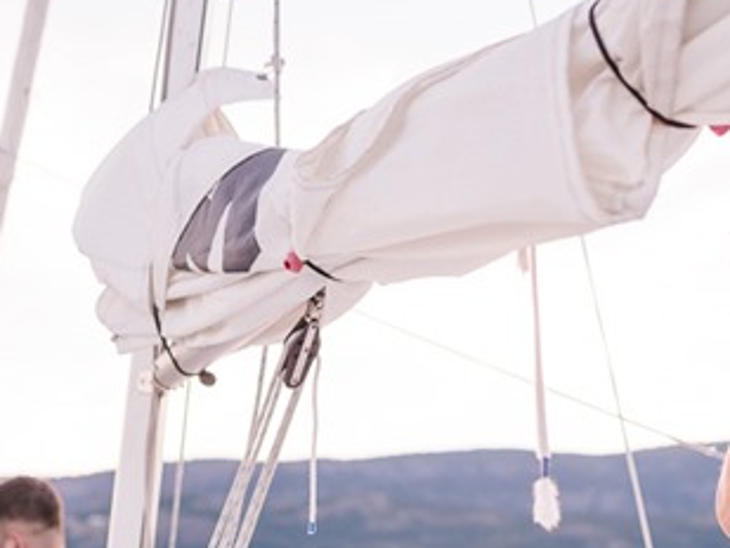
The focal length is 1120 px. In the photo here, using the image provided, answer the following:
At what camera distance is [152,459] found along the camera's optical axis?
193cm

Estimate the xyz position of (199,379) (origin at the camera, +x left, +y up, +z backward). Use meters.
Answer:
(0.27, -0.17, -1.86)

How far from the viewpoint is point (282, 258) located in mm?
1480

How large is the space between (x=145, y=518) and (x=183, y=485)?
0.36m

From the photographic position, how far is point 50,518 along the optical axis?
75.7 inches

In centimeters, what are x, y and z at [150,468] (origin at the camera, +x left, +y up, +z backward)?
(36, -33, -192)

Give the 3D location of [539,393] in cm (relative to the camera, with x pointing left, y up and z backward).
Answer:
(-26, -18, -170)

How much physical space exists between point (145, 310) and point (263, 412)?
0.82 feet

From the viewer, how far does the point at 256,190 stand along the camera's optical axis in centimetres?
155

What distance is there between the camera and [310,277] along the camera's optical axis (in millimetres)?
1505

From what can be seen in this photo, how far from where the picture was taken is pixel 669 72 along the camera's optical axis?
887 millimetres

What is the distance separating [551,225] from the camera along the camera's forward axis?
1029 mm

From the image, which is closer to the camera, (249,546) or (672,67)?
(672,67)

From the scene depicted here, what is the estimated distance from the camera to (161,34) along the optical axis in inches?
87.2

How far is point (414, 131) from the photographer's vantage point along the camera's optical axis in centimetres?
113

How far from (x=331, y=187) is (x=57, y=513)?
3.23 ft

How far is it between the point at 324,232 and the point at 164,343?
0.58 m

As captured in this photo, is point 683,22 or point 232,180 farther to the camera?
point 232,180

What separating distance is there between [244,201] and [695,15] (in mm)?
806

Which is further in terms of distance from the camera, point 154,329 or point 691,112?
point 154,329

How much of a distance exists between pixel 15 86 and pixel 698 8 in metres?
2.04
